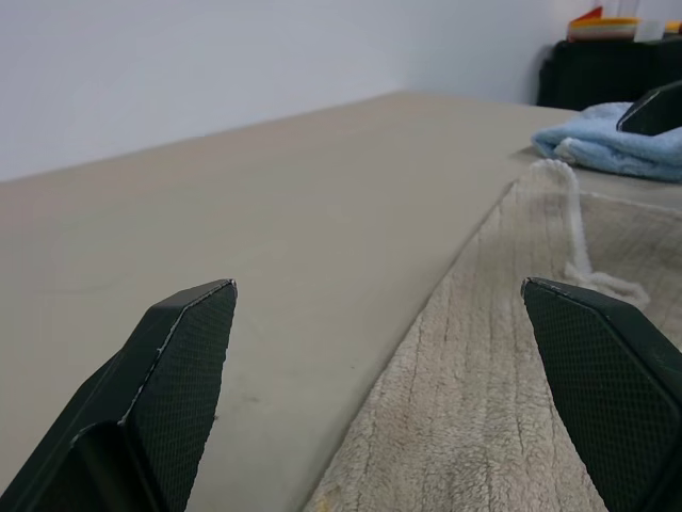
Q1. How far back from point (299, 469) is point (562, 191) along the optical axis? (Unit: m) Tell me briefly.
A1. My estimate is 0.223 m.

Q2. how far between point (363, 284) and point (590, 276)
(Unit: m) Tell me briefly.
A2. It comes to 0.142 m.

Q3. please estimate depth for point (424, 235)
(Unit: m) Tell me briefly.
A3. The camera is 0.334 m from point (424, 235).

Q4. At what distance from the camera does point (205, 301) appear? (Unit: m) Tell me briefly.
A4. It's about 0.085 m away.

